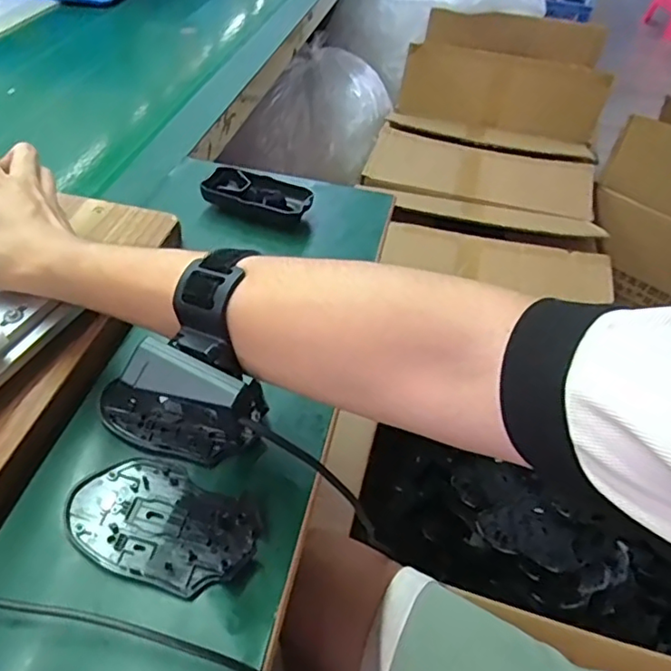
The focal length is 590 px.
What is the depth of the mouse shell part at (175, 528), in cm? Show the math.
Edge pixels: (76, 485), (240, 571)
Actual size: about 11.4 cm
Apparent size = sqrt((240 - 76)^2 + (571 - 485)^2) = 185 px
Depth = focal length * actual size / apparent size = 590 * 11.4 / 185 = 36.4 cm
